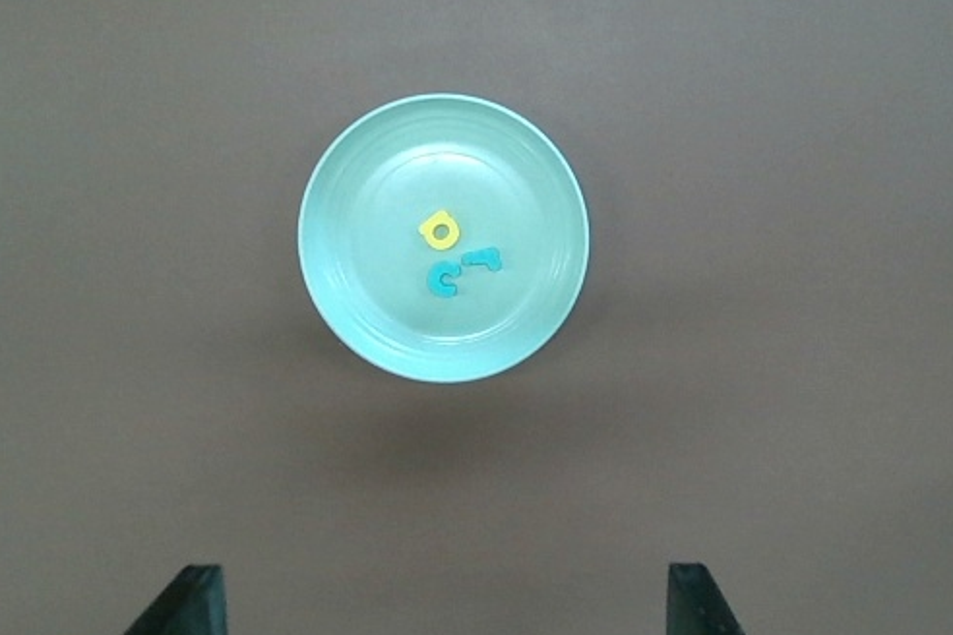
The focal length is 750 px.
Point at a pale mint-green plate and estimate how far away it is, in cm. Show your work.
Pixel: (458, 153)
Edge pixels: (299, 239), (587, 239)
Size in pixels = 587 - 299 = 288 px
True size ~ 19.6 cm
Distance = focal length * true size / size in pixels = 750 * 19.6 / 288 = 51.0 cm
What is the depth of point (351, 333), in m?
0.528
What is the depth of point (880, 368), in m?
0.557
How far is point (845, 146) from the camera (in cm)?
52.8
